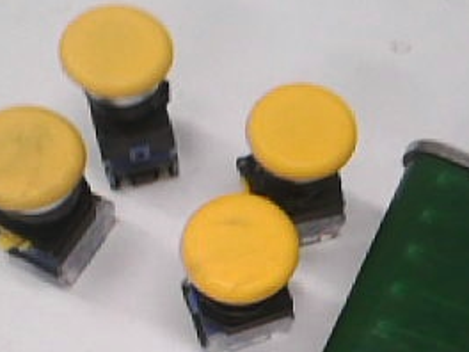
Query: How far is the yellow button seen at (238, 240) from me, looking through this camera?
Result: Roughly 28.1 cm
Query: Compared to 8 cm, is the yellow button seen at (238, 240) wider?
Result: No
